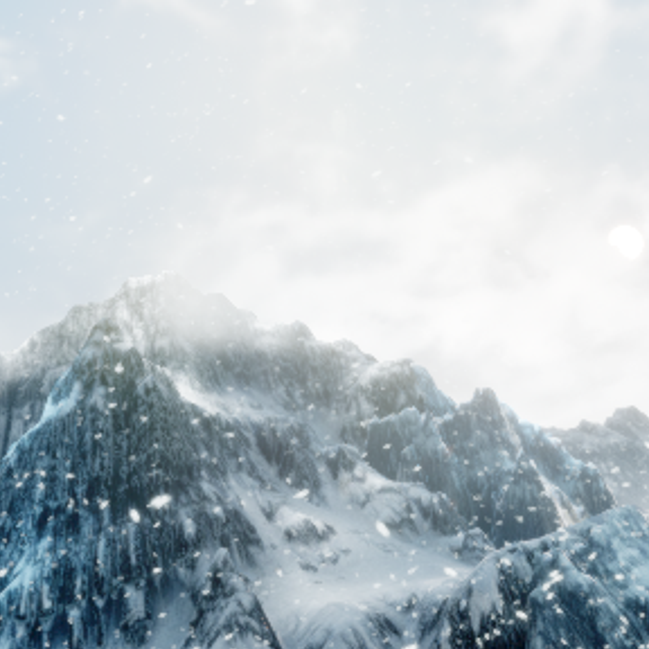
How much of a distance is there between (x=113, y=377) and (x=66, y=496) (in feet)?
17.4

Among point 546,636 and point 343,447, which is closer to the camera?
point 546,636

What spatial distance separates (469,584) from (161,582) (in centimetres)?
1118

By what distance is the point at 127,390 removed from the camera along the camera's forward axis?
31.6 metres

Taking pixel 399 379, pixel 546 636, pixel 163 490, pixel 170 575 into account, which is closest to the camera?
pixel 546 636

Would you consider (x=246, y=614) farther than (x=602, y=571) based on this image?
Yes

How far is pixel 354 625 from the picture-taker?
67.3 feet

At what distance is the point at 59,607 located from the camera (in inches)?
995

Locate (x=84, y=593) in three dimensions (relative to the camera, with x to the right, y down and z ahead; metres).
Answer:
(-7.03, 7.98, 25.49)

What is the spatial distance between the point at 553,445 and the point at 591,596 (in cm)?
2313

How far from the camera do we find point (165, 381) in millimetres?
35376

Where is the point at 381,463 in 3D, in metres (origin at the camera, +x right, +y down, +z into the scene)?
(3.26, 6.88, 38.68)

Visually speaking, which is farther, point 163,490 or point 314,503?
point 314,503

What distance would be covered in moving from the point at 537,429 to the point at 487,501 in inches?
275

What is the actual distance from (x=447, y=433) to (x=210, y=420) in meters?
12.2

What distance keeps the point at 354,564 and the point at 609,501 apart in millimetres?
15804

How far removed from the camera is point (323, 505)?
3379 cm

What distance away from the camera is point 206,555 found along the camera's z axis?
26.8 meters

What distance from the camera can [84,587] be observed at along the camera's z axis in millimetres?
25614

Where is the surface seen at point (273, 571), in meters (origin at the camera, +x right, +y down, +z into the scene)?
(-1.43, 8.25, 27.31)

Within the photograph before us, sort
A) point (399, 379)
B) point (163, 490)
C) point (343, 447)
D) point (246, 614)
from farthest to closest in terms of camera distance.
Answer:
point (399, 379)
point (343, 447)
point (163, 490)
point (246, 614)

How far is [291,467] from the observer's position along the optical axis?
3486 cm

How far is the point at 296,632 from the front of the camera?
73.6ft
